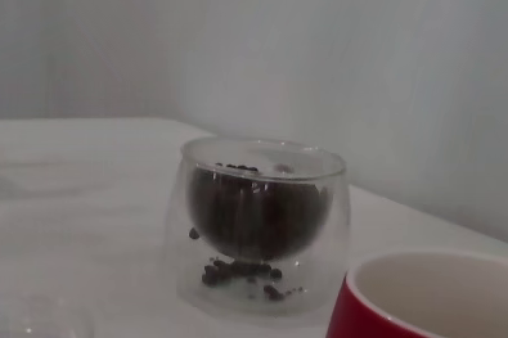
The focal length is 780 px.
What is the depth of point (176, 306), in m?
0.393
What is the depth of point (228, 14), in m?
0.767
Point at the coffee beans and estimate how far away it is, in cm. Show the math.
Pixel: (259, 208)
Endpoints: (186, 197), (314, 234)
Size in the image = √((314 − 186)² + (234 − 197)²) = 133 px
Real size ≈ 6.6 cm
Distance = focal length × real size ÷ size in the image = 780 × 6.6 ÷ 133 = 38.7 cm
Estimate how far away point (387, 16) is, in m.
0.625
